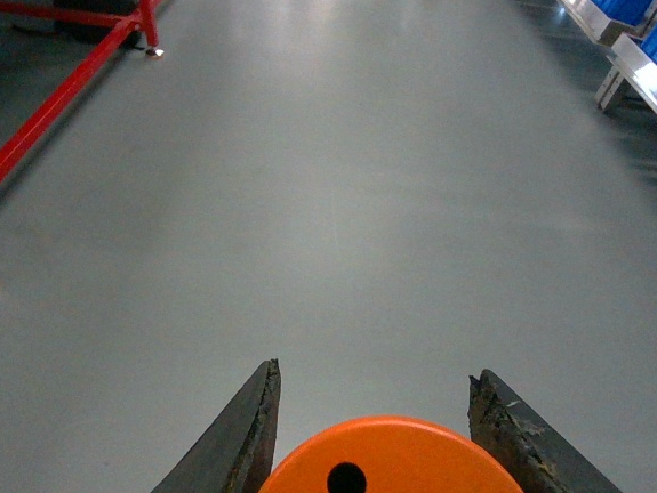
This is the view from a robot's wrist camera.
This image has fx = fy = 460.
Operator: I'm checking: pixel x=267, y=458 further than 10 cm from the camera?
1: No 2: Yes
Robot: 1
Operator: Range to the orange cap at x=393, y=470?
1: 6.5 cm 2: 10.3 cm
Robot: 1
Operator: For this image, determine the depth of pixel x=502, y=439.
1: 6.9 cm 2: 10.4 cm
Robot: 1
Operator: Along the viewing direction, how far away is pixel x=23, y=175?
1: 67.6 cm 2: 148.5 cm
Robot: 2
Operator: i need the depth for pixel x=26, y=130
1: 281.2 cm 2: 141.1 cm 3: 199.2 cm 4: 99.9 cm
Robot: 2
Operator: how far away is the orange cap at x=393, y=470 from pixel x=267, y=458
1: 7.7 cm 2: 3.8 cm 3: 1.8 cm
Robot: 3
